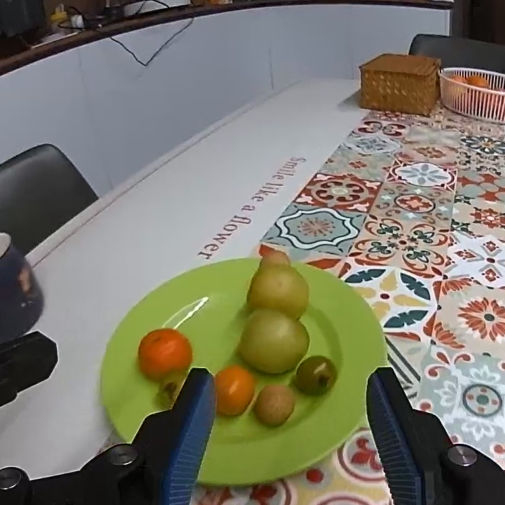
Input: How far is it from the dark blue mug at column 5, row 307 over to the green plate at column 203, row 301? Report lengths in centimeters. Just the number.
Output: 20.2
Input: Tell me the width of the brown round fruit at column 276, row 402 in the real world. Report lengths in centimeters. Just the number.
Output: 2.7
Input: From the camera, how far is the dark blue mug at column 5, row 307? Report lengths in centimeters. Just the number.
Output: 32.4
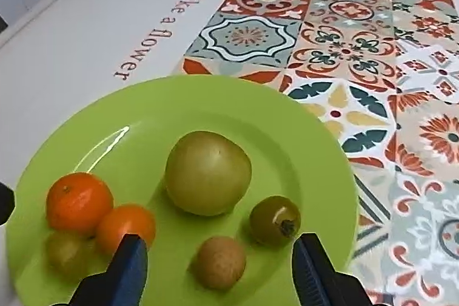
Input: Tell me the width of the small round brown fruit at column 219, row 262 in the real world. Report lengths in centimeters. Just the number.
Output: 2.6
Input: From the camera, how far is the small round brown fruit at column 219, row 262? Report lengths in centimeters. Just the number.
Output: 18.2
